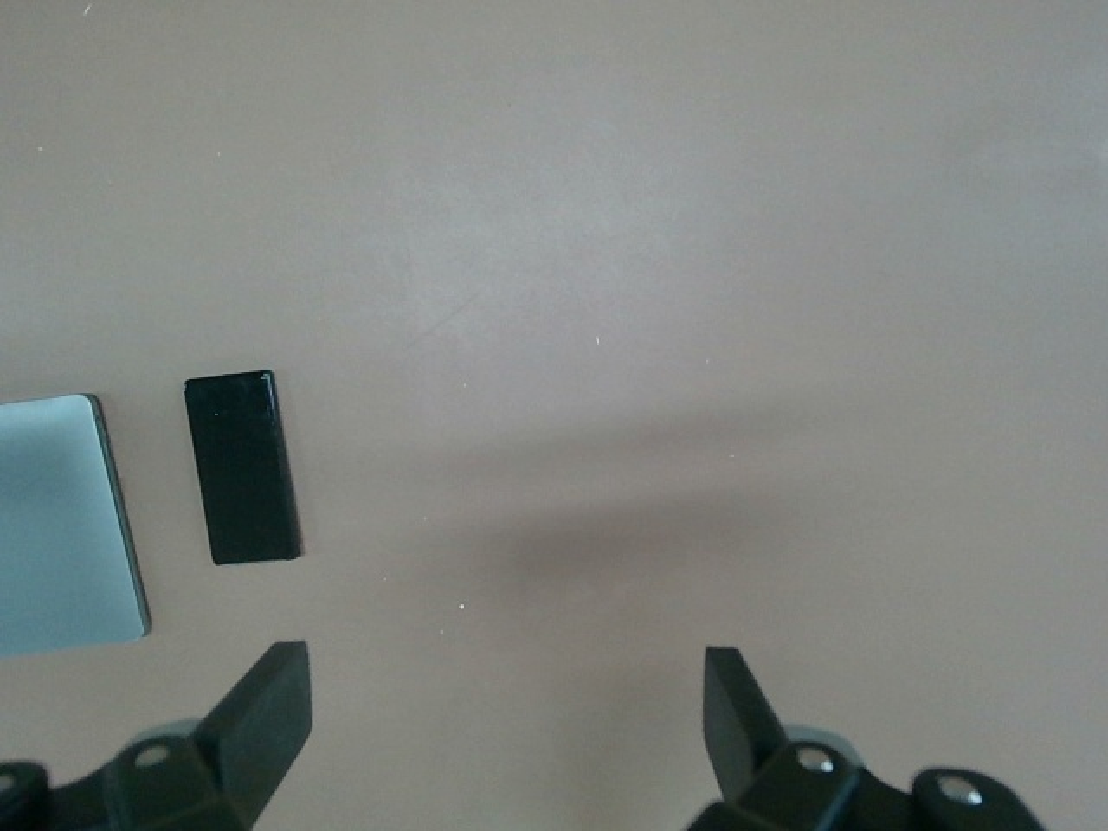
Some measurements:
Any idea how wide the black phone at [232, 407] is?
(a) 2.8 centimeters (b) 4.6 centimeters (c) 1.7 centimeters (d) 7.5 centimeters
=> (d) 7.5 centimeters
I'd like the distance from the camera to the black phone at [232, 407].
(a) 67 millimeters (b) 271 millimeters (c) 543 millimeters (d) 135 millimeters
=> (c) 543 millimeters
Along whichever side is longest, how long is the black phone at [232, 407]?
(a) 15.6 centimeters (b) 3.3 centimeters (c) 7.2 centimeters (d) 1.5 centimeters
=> (a) 15.6 centimeters
